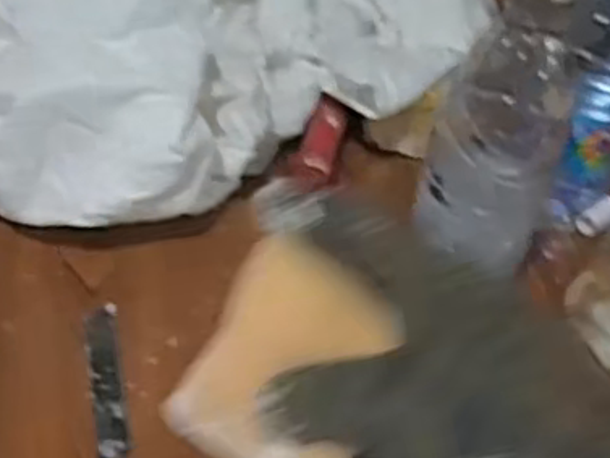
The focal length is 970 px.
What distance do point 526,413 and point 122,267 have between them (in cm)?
32.8

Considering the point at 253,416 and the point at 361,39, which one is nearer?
the point at 253,416

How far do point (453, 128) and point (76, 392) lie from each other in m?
0.235

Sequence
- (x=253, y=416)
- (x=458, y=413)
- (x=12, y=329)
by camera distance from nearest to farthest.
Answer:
(x=458, y=413) < (x=253, y=416) < (x=12, y=329)

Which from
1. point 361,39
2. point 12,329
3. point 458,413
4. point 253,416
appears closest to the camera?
point 458,413

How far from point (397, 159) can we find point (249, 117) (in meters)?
0.120

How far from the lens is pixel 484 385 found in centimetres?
29.3

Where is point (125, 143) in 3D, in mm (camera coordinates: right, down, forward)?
(-97, -46, 522)

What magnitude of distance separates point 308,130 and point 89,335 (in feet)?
0.690

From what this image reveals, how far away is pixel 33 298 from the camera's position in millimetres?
533

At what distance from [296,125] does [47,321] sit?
215 mm

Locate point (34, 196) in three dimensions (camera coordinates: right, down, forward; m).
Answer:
(-0.149, -0.018, 0.533)

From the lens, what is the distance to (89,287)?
552 mm

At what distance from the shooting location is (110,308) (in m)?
0.537

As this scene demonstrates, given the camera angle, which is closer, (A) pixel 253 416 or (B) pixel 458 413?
(B) pixel 458 413

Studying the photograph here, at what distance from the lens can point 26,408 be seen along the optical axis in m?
0.484

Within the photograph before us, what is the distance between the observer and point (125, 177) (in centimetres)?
52.8

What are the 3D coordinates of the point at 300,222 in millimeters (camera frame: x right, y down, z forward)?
(-2, -2, 349)

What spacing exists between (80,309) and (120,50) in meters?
0.146

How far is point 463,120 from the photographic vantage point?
1.627ft

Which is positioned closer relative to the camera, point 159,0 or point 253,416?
point 253,416

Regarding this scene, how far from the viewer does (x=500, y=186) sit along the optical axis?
50.9 cm

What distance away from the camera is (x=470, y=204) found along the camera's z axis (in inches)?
20.64
